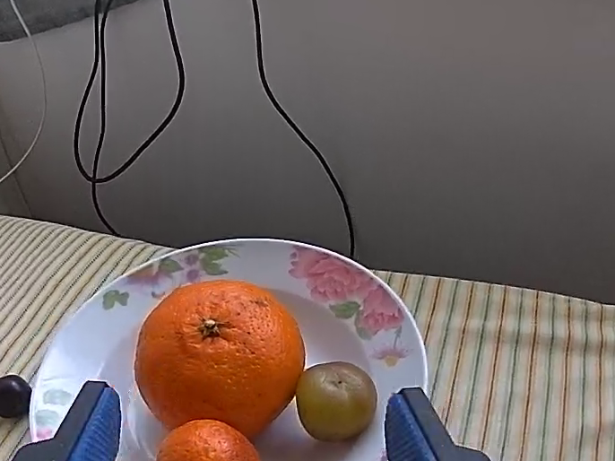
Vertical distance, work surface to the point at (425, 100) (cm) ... 5
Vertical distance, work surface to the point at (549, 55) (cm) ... 9
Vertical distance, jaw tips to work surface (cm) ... 11
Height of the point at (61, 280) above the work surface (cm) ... 0
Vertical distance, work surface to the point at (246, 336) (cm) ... 6
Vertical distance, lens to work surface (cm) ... 22
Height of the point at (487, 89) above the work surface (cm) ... 6
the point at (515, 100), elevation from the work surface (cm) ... 5
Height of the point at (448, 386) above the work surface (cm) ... 0
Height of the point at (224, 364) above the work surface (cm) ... 6
